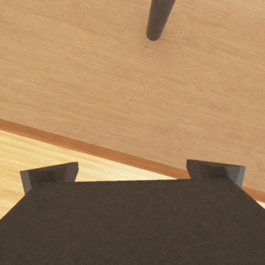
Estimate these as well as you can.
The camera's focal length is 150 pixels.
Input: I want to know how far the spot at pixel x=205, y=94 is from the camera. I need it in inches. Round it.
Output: 37 in
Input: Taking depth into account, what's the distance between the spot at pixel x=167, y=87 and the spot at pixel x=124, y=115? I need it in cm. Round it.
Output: 33 cm
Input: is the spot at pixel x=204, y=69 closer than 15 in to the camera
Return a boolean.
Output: false
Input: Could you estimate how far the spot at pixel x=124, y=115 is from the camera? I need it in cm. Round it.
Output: 99 cm
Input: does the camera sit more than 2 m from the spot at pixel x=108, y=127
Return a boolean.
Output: false
